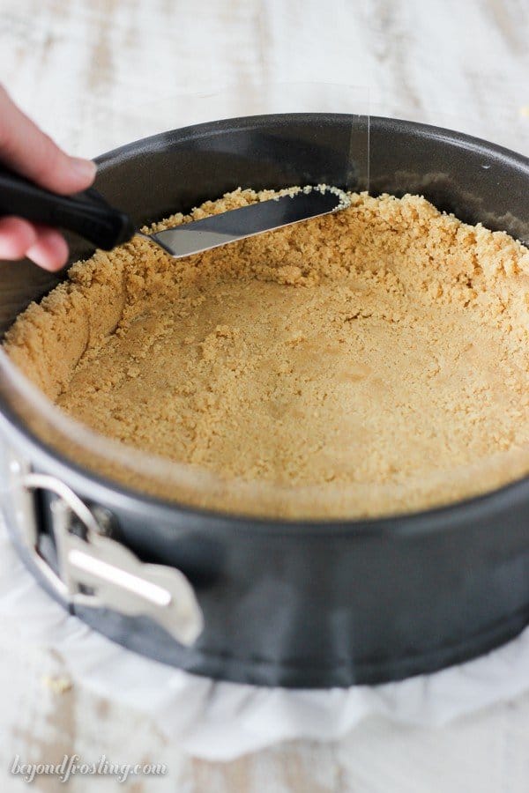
Based on the photo, the length of the metal buckle on pan is estimated at 3 inches.
The distance separating the metal buckle on pan at [103, 563] and the metal spatula blade at [246, 222] is roughly 8 inches.
Measured from the camera, the closer of the metal buckle on pan and the metal spatula blade at [246, 222] is the metal buckle on pan.
